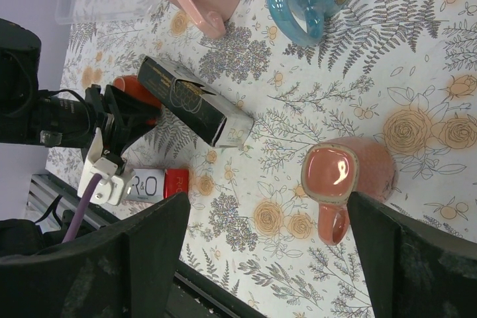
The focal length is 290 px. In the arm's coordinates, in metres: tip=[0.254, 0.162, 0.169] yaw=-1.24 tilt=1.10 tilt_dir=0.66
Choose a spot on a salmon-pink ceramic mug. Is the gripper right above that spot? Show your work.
Salmon-pink ceramic mug: at (348, 165)
Where the gripper would land: (320, 198)
Gap right in the picture ≈ 0.021 m
Gap up in the picture ≈ 0.022 m
Picture right, in the arm's axes = (cos(yaw), sin(yaw)) = (cos(-1.24), sin(-1.24)) = (0.325, -0.946)
Picture up, in the arm's axes = (-sin(yaw), cos(yaw)) = (0.946, 0.325)
Move = gap right * picture right + gap up * picture up = 0.021 * (0.325, -0.946) + 0.022 * (0.946, 0.325) = (0.028, -0.013) m
Target = tip + move = (0.254, 0.162) + (0.028, -0.013) = (0.282, 0.149) m
Length of the move = sqrt(0.028^2 + (-0.013)^2) = 0.031 m
Lined up (within 0.02 m)? 0.031 >= 0.02, so no
